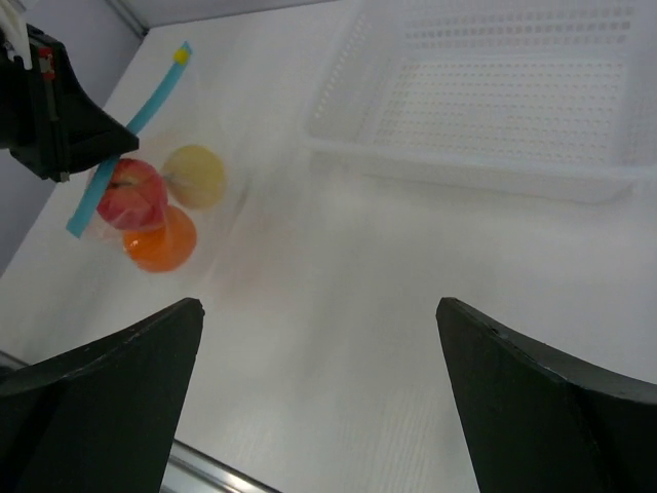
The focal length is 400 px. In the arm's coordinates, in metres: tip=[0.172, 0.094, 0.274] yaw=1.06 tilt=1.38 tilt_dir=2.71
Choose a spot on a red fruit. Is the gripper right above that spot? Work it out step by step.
Red fruit: at (133, 202)
Where the gripper would land: (424, 399)
Gap right in the image ≈ -0.228 m
Gap up in the image ≈ 0.164 m
Image right, in the arm's axes = (cos(yaw), sin(yaw)) = (cos(1.06), sin(1.06)) = (0.489, 0.872)
Image up, in the arm's axes = (-sin(yaw), cos(yaw)) = (-0.872, 0.489)
Move = gap right × image right + gap up × image up = -0.228 × (0.489, 0.872) + 0.164 × (-0.872, 0.489) = (-0.255, -0.119) m
Goal = tip + move = (0.172, 0.094) + (-0.255, -0.119) = (-0.083, -0.025) m
Distance to move = √((-0.255)² + (-0.119)²) = 0.281 m
Lined up (within 0.02 m)? 0.281 ≥ 0.02, so no
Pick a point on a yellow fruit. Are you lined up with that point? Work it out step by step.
Yellow fruit: at (192, 172)
Where the gripper would land: (424, 399)
Gap right in the image ≈ -0.221 m
Gap up in the image ≈ 0.242 m
Image right, in the arm's axes = (cos(yaw), sin(yaw)) = (cos(1.06), sin(1.06)) = (0.489, 0.872)
Image up, in the arm's axes = (-sin(yaw), cos(yaw)) = (-0.872, 0.489)
Move = gap right × image right + gap up × image up = -0.221 × (0.489, 0.872) + 0.242 × (-0.872, 0.489) = (-0.319, -0.074) m
Goal = tip + move = (0.172, 0.094) + (-0.319, -0.074) = (-0.147, 0.020) m
Distance to move = √((-0.319)² + (-0.074)²) = 0.327 m
Lined up (within 0.02 m)? 0.327 ≥ 0.02, so no
